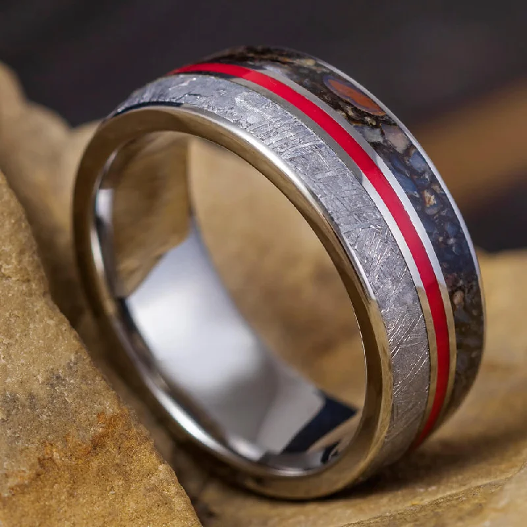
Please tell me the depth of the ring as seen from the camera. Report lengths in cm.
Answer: It's 5.3 cm away.
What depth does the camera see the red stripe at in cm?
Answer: The depth is 5.3 cm.
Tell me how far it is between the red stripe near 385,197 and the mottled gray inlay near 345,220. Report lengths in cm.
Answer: Straight line: 0.2 cm.
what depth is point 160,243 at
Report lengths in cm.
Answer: It's 7.1 cm away.
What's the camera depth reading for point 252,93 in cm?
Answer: 5.5 cm or so.
